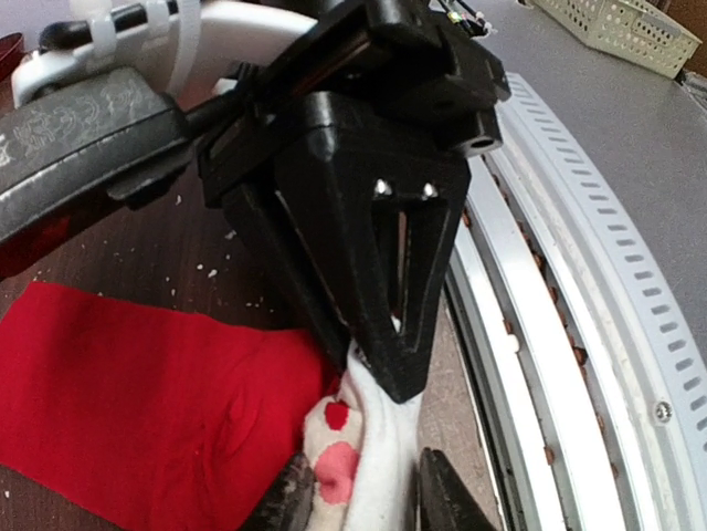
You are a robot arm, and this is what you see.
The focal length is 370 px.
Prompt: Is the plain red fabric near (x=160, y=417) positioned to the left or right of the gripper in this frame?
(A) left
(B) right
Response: A

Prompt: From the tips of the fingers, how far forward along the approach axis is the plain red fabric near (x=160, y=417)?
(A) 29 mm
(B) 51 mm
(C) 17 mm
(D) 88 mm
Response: C

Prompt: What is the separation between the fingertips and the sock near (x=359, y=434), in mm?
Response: 10 mm

